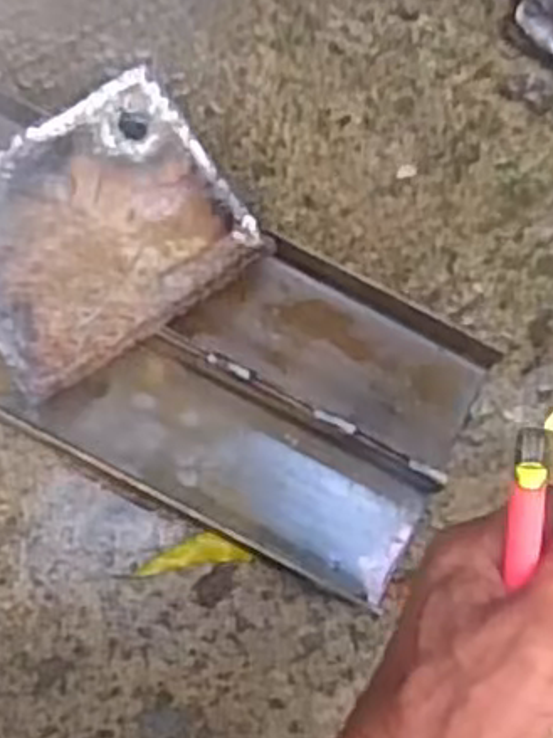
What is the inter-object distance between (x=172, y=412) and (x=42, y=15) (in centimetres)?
23.9

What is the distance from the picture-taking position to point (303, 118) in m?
0.645

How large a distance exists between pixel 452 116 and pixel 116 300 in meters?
0.231

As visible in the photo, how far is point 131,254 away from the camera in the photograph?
0.571 metres

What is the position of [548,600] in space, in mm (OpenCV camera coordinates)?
(81, 70, 334)

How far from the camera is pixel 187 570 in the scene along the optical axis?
0.590m

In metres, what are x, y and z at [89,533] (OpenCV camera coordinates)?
(-0.098, 0.087, 0.586)

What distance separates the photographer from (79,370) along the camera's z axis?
0.557 m

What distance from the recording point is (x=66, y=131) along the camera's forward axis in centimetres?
57.6

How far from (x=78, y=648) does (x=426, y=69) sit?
0.377 m

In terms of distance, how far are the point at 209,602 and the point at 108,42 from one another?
0.317 m

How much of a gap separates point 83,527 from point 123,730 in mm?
106

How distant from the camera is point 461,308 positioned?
0.637 m

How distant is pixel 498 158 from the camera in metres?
0.653

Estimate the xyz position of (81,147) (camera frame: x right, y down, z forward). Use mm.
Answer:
(-99, -112, 575)

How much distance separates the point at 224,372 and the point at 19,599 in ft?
0.518

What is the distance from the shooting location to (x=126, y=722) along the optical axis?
1.860 feet

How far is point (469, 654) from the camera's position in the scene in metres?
0.334
